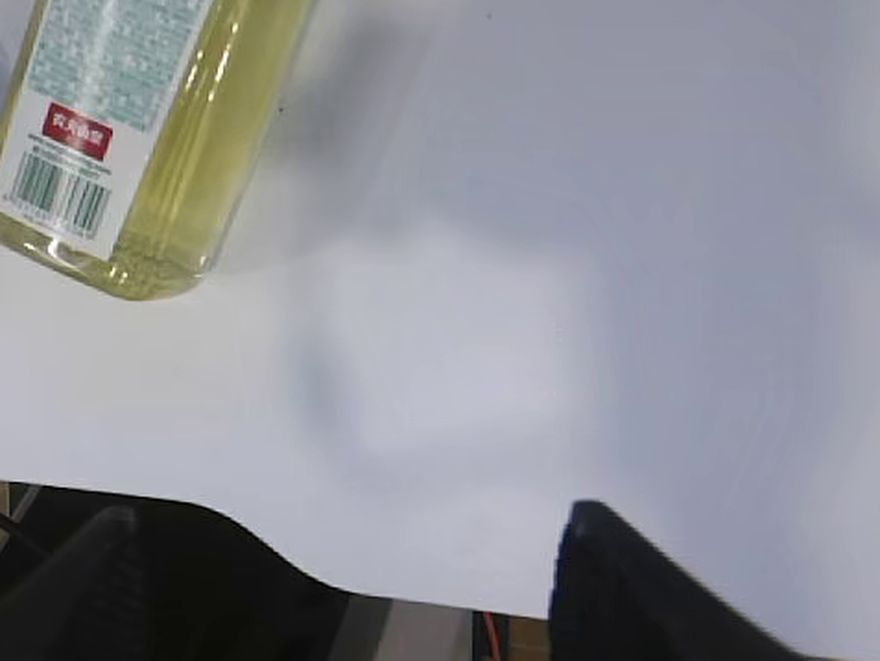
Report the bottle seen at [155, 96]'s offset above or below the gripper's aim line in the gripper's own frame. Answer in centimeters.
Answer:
3.4 cm up
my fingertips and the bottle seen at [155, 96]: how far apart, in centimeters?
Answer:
14.6 cm
